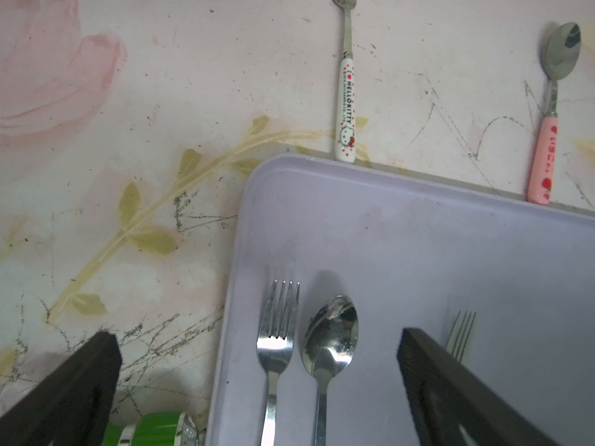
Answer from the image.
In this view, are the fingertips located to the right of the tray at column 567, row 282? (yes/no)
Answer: No.
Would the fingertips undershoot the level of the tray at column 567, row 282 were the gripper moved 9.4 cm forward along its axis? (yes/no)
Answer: Yes.
